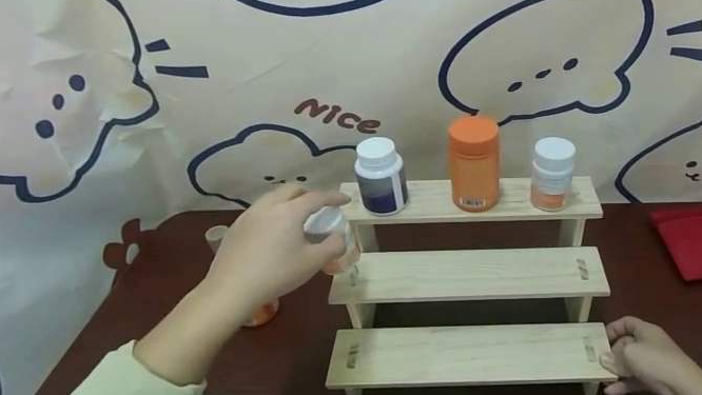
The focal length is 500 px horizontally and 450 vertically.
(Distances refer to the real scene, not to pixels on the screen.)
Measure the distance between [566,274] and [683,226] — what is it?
0.267 m

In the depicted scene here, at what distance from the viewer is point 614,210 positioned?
75.8 cm

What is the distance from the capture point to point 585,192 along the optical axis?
0.532 m

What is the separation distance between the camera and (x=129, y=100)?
69.2 cm

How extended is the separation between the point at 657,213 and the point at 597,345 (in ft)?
0.930

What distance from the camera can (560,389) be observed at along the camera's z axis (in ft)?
1.761

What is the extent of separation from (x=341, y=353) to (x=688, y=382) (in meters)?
0.337

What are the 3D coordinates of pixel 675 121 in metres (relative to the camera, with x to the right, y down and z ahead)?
(0.424, -0.107, 0.586)

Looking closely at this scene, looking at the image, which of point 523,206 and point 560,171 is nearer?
point 560,171

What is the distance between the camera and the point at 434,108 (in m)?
0.615

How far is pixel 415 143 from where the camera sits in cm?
66.7

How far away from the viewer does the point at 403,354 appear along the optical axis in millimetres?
552

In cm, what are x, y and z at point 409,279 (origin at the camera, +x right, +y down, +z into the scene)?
(6.2, 9.6, 54.5)

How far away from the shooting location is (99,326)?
2.466 ft

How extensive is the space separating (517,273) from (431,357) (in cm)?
13.1

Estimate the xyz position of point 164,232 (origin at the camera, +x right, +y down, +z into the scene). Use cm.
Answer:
(-27.7, 5.5, 87.3)

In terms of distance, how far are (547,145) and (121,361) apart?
388 mm

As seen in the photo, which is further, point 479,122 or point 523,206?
point 523,206

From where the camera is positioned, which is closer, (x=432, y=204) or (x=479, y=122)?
(x=479, y=122)

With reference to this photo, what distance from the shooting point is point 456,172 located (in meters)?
0.513

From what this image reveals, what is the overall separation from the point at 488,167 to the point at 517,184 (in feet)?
0.304
